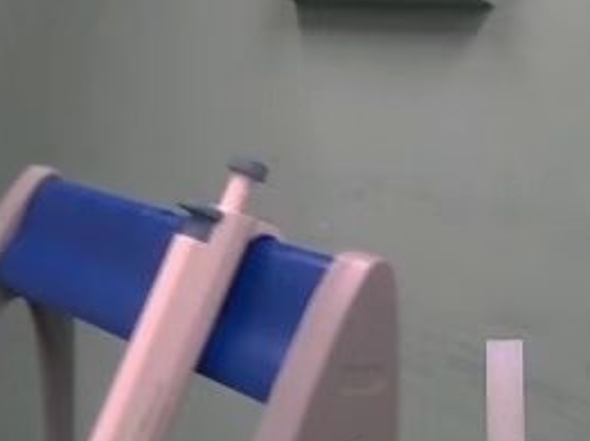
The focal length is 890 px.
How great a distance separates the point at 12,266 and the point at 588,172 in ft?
1.463

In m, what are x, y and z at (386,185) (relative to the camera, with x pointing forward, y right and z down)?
(0.868, 0.090, -0.035)

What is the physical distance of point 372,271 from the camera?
377mm

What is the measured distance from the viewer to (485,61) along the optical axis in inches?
31.50

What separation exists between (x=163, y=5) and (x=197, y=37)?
84 millimetres

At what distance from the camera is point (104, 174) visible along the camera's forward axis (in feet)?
3.859

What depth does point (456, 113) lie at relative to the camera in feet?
2.682

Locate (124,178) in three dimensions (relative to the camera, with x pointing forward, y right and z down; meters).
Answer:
(1.150, -0.205, -0.054)

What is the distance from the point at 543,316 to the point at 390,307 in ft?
1.289

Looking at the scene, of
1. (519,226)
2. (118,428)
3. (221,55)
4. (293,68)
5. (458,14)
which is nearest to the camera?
(118,428)

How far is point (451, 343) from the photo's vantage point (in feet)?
2.628

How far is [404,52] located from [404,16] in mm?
37

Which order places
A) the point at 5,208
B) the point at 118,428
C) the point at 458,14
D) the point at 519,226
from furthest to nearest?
1. the point at 458,14
2. the point at 519,226
3. the point at 5,208
4. the point at 118,428

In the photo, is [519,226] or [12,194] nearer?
[12,194]

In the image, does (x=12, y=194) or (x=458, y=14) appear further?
(x=458, y=14)

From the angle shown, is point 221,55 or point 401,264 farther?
point 221,55

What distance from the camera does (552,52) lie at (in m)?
0.752

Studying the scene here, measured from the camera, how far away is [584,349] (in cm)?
71.1

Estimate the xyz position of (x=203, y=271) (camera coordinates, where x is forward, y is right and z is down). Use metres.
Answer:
(0.409, -0.039, 0.022)

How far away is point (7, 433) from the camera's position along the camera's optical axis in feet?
4.174

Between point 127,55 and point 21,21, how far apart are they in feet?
0.878

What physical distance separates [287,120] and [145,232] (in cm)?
49.7

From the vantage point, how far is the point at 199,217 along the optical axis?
1.356 feet
